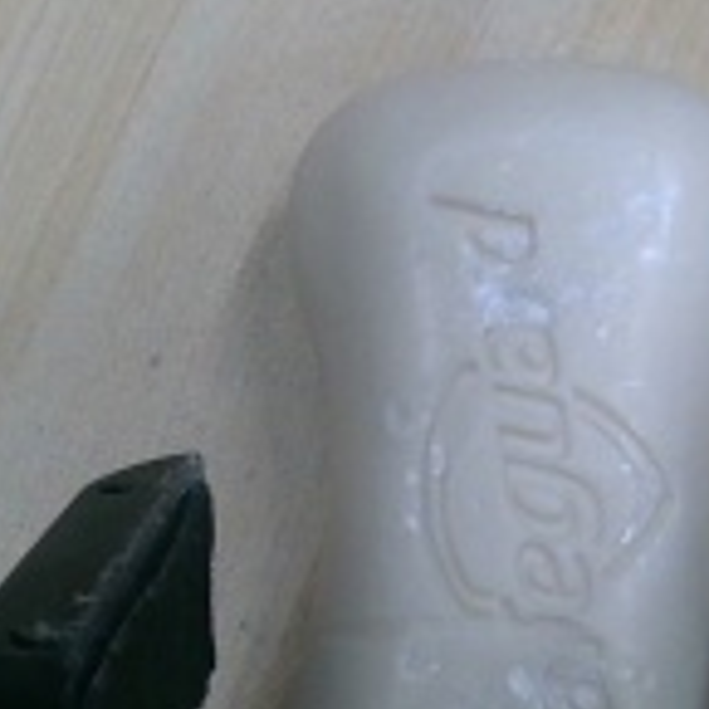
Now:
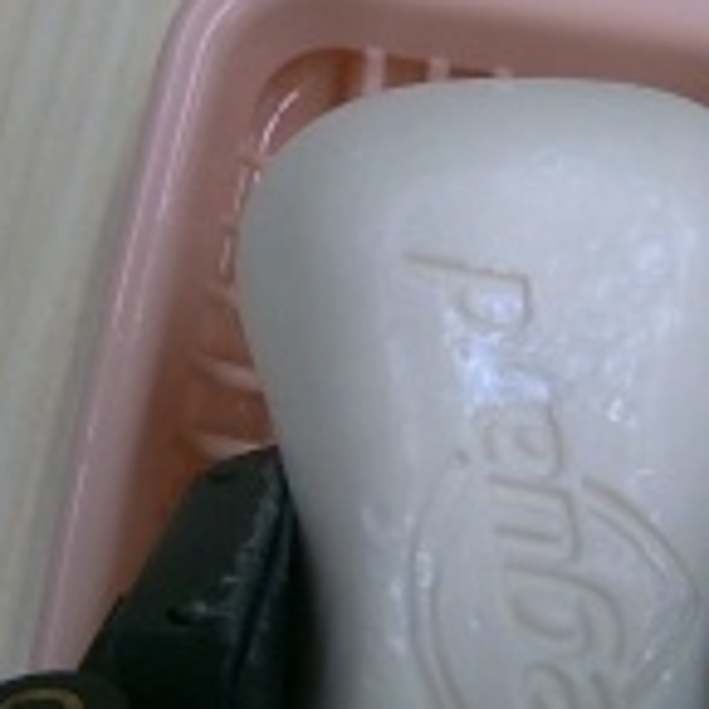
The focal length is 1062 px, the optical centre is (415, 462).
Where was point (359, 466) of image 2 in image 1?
moved
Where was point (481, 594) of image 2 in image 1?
moved
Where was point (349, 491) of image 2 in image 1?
moved
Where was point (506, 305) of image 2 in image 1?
moved
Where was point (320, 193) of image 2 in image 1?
moved
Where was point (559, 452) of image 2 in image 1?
moved
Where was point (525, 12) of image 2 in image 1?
out of view
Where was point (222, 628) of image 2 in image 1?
on the gripper
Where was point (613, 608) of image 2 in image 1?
moved
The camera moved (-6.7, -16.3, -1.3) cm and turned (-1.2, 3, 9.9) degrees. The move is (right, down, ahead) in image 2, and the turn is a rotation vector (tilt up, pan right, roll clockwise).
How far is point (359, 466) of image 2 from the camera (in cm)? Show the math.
In image 1: it moved, so can't triangulate
Depth ≈ 7.3 cm
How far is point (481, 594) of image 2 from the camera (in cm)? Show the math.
In image 1: it moved, so can't triangulate
Depth ≈ 7.1 cm
